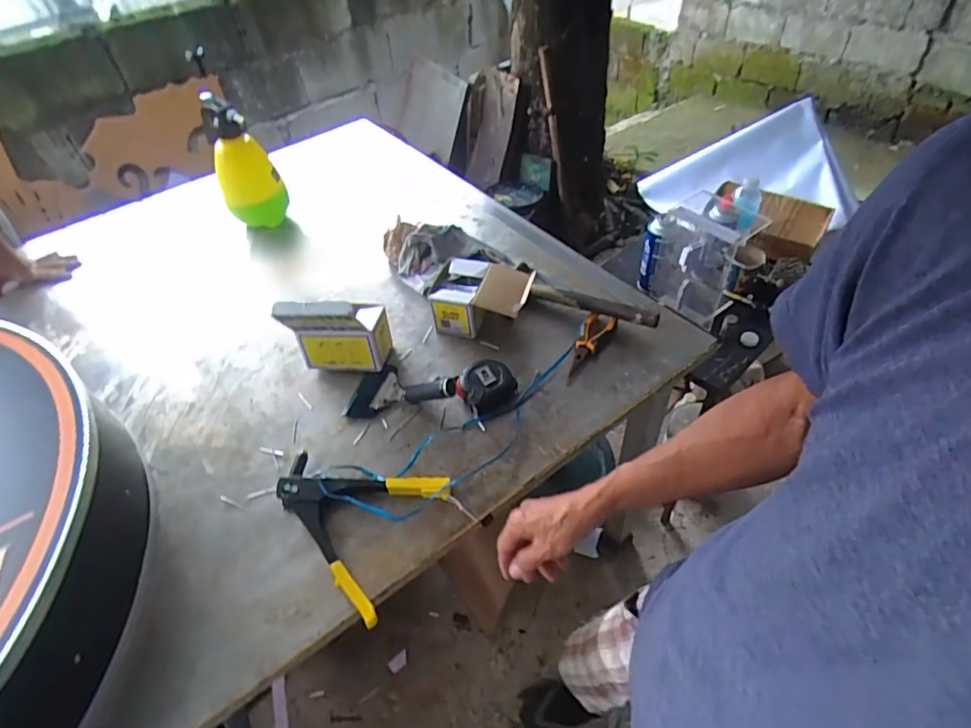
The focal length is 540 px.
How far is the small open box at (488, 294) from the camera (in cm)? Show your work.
Opposite edges: (427, 295), (529, 295)
Real size ≈ 17.5 cm
Apparent size = 529 − 427 = 102 px
Depth = focal length × real size / apparent size = 540 × 17.5 / 102 = 92.6 cm
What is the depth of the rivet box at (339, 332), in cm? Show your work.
Opposite edges: (271, 316), (388, 321)
Real size ≈ 18.6 cm
Apparent size = √((388 − 271)² + (321 − 316)²) = 117 px
Depth = focal length × real size / apparent size = 540 × 18.6 / 117 = 85.8 cm
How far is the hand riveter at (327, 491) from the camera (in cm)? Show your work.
Opposite edges: (449, 477), (365, 626)
Real size ≈ 22.3 cm
Apparent size = √((449 − 365)² + (626 − 477)²) = 171 px
Depth = focal length × real size / apparent size = 540 × 22.3 / 171 = 70.4 cm
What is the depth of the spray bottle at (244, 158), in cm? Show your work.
Opposite edges: (203, 89), (272, 228)
Real size ≈ 33.0 cm
Apparent size = √((272 − 203)² + (228 − 89)²) = 155 px
Depth = focal length × real size / apparent size = 540 × 33.0 / 155 = 115.0 cm
